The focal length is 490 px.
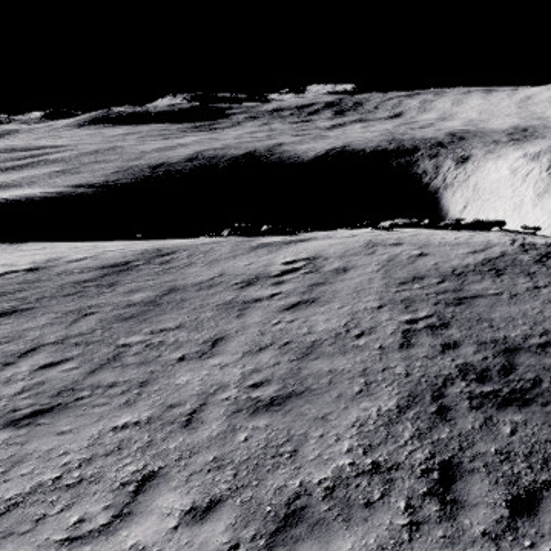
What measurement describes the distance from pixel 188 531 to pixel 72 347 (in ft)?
21.3

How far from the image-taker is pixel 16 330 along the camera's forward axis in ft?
43.4

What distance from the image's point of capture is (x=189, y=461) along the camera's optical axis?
778 centimetres

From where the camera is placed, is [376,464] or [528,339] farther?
[528,339]

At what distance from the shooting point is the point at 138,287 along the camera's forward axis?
607 inches

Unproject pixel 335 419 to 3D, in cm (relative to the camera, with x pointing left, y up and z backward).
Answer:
(-103, -229, -824)

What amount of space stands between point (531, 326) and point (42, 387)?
1014 cm

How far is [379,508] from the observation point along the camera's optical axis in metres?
6.47

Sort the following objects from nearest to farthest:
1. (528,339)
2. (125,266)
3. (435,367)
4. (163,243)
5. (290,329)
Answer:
(435,367)
(528,339)
(290,329)
(125,266)
(163,243)

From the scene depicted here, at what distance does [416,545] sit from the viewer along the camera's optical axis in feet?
19.4

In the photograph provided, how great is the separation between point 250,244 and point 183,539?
1339cm

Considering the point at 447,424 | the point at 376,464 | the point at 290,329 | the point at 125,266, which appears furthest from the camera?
the point at 125,266

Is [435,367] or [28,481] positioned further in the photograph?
[435,367]

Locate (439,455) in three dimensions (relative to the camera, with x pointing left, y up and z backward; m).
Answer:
(-2.42, -2.57, -7.21)

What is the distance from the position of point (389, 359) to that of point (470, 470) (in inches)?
122

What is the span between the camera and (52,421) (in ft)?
30.3

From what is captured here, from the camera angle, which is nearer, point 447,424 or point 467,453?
point 467,453

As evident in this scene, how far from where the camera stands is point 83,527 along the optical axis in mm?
6925

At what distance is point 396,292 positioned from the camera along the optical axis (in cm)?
1293

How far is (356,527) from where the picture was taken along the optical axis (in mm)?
6271

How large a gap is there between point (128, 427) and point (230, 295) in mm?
5647

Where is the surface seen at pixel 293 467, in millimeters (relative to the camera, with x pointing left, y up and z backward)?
(-329, -2650, -7358)

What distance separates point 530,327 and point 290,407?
5.85 meters
